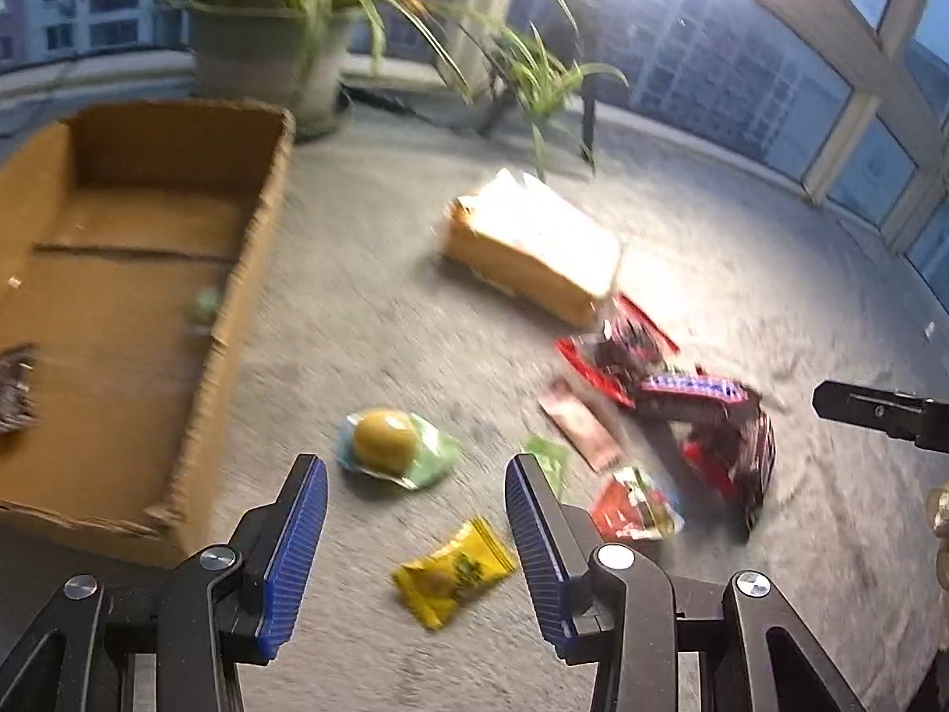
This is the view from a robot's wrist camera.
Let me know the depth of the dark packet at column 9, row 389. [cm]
16 centimeters.
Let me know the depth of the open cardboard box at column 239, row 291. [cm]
17 centimeters.
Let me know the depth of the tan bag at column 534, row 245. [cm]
28 centimeters.
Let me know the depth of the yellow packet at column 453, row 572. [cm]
17 centimeters.
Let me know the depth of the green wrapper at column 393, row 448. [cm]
19 centimeters.
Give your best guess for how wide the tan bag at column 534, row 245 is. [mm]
118 millimeters.
